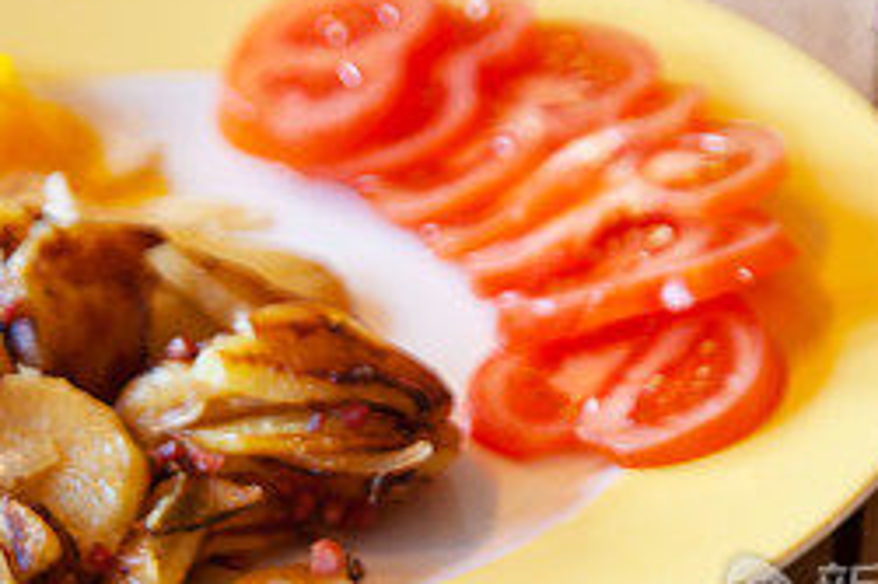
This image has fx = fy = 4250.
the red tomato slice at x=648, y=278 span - 0.053m
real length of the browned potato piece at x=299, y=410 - 0.055m
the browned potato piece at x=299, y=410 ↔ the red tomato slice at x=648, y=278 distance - 0.077m
